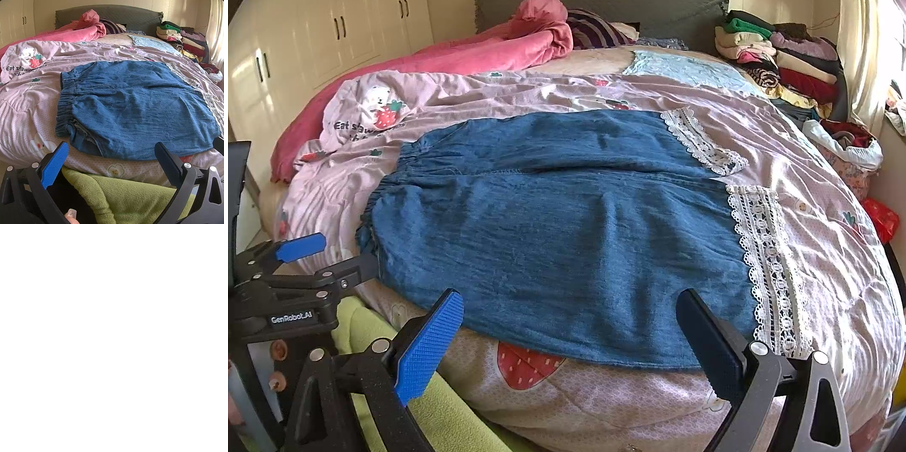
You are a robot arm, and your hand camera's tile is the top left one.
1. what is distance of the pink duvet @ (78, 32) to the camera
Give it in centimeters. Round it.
66
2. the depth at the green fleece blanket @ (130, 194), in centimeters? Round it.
13
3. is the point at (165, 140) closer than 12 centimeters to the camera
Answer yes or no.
No
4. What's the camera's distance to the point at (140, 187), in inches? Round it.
6
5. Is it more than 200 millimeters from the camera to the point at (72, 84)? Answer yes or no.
Yes
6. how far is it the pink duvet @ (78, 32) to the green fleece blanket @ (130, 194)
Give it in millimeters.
995
